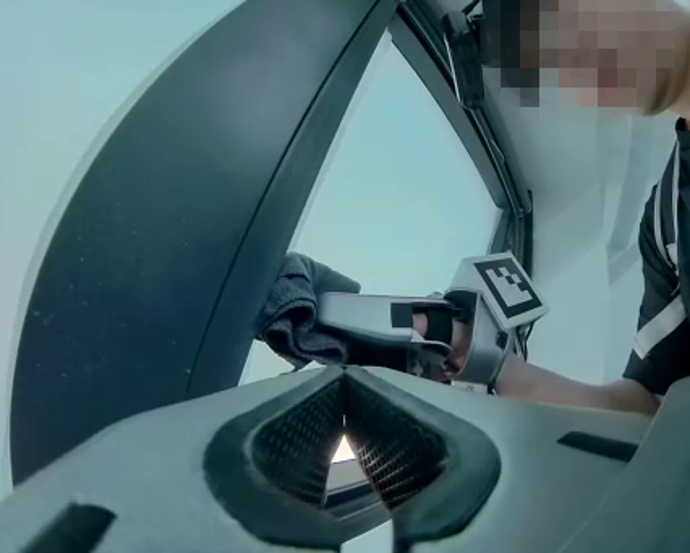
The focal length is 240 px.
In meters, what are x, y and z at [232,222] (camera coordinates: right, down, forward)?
(-0.055, -0.026, 0.112)

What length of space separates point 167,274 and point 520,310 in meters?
0.227

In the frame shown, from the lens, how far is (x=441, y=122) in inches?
20.53

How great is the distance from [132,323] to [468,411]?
0.131 meters

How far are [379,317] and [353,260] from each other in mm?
265

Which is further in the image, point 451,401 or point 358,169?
point 358,169

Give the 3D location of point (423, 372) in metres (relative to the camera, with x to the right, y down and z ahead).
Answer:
(0.063, 0.078, 0.189)

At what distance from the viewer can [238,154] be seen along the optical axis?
10.9 cm

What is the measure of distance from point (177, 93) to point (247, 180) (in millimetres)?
57

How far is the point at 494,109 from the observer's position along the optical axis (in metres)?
0.500

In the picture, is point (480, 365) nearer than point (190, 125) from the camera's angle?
No

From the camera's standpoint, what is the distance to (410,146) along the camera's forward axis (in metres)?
0.467

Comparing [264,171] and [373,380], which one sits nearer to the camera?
[373,380]

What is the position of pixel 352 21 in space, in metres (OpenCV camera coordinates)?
(0.008, -0.230, 0.154)

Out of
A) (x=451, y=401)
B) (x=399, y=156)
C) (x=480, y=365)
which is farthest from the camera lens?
(x=399, y=156)

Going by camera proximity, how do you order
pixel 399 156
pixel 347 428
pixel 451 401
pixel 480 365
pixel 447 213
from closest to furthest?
pixel 451 401 → pixel 347 428 → pixel 480 365 → pixel 399 156 → pixel 447 213

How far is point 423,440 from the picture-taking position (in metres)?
0.068

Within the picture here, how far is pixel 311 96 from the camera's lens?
137mm

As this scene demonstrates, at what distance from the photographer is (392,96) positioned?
0.410 metres

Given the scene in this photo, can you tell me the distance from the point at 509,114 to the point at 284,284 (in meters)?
0.750

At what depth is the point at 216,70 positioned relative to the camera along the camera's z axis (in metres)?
0.093

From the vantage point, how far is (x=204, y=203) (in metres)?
0.101

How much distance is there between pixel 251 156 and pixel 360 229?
0.321 m
